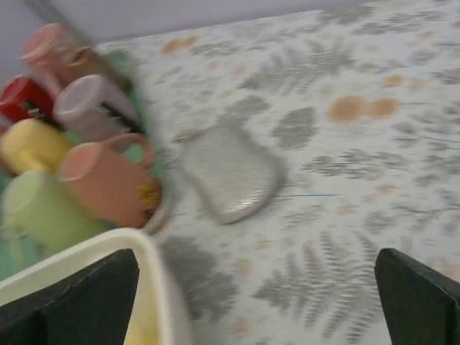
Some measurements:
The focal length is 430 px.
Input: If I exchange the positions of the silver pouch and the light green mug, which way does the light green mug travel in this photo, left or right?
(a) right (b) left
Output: a
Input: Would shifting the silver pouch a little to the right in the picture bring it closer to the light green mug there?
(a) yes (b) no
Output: b
